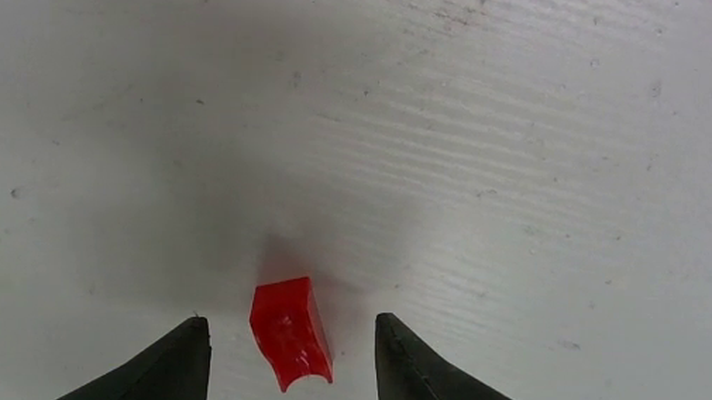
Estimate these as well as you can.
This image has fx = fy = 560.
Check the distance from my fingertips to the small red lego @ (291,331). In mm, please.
4 mm
